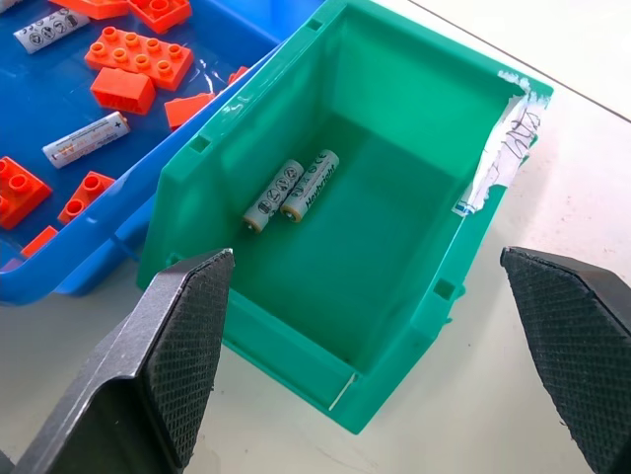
- the spot at pixel <456, 233> depth: 6.3 in.
- the spot at pixel <340, 130> depth (from camera): 10.4 in.
- sensor-to-spot at pixel <410, 343> distance: 5.6 in.
- Euclidean distance the spot at pixel <159, 84> to the spot at pixel <340, 130>: 4.9 in.
- far object the spot at pixel <108, 93> vs the spot at pixel <264, 327>: The spot at pixel <108, 93>.
